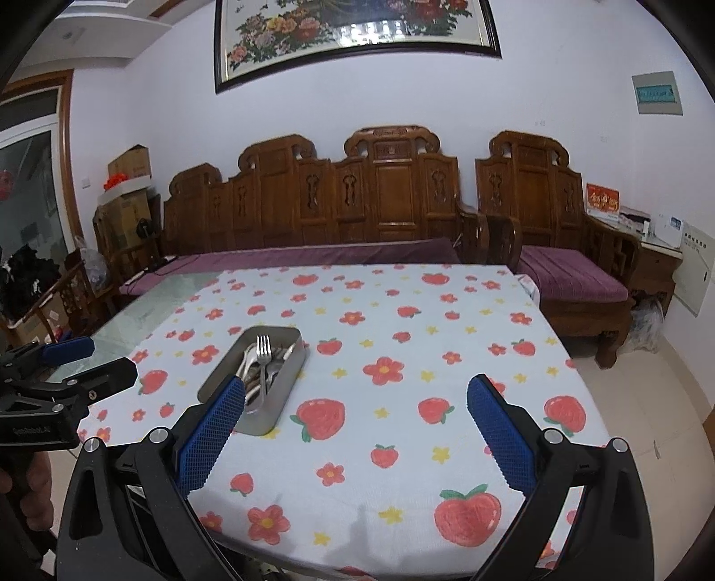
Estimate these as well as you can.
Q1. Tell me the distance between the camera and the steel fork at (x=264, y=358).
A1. 48.2 cm

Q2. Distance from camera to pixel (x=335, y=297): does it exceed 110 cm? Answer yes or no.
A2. No

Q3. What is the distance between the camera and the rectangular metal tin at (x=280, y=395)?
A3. 39.2 cm

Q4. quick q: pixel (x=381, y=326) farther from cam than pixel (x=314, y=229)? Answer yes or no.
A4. No

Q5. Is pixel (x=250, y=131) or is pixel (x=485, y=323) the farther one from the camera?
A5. Pixel (x=250, y=131)

